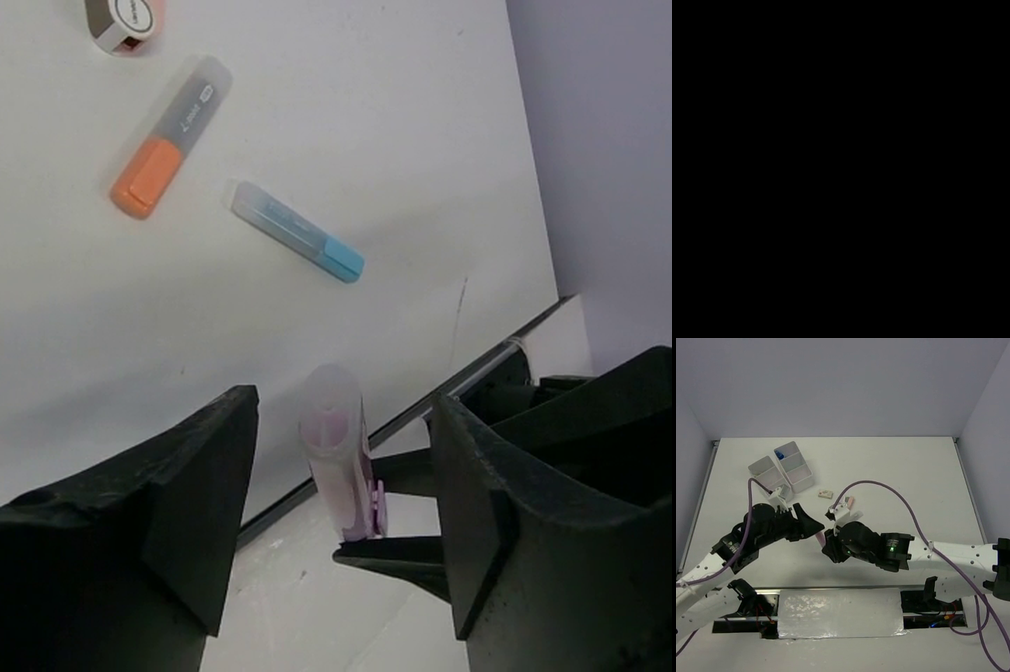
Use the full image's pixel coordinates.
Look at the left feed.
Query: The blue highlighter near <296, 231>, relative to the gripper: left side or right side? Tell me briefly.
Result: Left, no doubt.
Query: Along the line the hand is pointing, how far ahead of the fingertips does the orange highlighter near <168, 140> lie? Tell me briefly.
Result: About 8.1 inches, forward only.
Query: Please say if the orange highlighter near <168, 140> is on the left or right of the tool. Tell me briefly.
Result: Left, that's it.
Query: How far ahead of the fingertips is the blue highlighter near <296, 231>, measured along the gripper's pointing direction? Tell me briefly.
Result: About 8.8 inches.
